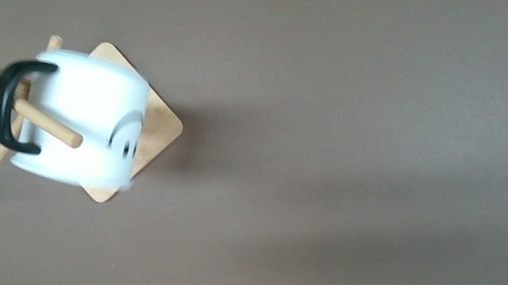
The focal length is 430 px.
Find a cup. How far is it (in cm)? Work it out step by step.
Location: (95, 96)
Edges: (53, 179), (79, 54)
Size in pixels = √((79 − 53)² + (179 − 54)²) = 128 px
Real size ≈ 9.3 cm
Depth = focal length × real size / size in pixels = 430 × 9.3 / 128 = 31.2 cm
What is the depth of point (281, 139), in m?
0.579
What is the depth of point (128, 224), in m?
0.598
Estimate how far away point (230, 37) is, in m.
0.572
